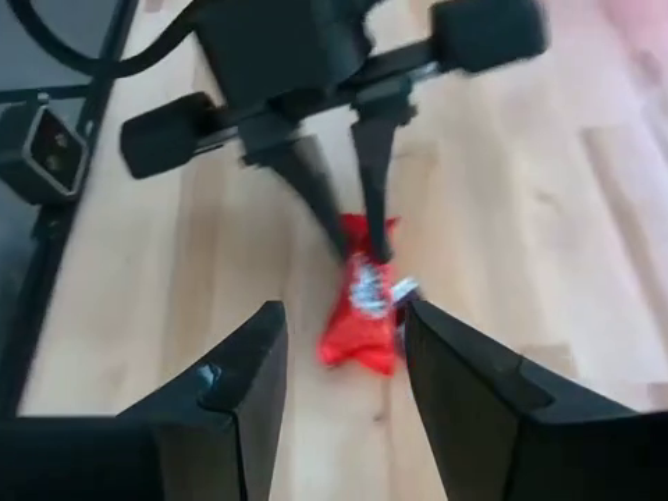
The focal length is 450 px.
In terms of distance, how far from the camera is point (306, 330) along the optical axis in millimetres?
234

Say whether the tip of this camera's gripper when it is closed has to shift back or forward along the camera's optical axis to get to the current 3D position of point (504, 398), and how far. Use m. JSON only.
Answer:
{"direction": "back", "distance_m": 0.045}

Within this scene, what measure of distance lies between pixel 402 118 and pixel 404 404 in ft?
0.431

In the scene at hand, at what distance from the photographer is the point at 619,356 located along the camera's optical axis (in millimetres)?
219

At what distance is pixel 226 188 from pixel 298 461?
0.163 meters

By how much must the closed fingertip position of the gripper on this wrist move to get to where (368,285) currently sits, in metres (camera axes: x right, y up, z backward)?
(0.011, 0.001, -0.114)

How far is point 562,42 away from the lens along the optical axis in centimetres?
32.7

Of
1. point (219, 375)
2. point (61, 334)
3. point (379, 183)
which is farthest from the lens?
point (61, 334)

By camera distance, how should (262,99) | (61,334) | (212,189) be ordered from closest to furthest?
(262,99), (61,334), (212,189)

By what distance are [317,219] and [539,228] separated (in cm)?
12.4

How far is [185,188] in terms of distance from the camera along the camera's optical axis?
284mm

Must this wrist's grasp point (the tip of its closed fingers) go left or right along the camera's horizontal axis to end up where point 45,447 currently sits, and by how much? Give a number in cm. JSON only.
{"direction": "left", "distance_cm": 2.8}

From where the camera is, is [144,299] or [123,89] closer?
[144,299]

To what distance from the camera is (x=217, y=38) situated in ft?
0.485

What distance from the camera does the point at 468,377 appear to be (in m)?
0.074

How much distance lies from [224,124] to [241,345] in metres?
0.159

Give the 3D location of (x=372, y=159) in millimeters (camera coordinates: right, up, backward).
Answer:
(17, 42, -210)

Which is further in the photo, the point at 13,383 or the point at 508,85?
the point at 508,85

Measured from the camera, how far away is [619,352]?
0.220 m

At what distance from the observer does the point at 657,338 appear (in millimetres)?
222

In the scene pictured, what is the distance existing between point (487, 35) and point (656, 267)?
0.153 meters

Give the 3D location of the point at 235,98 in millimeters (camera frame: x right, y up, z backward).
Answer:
(-35, 54, -159)

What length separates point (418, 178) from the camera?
27.6cm

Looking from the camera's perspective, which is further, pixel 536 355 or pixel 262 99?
pixel 536 355

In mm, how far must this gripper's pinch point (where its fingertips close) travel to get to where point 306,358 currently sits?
125

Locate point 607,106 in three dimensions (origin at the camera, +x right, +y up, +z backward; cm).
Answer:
(17.4, 9.2, -29.5)

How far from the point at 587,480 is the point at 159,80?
36.3cm
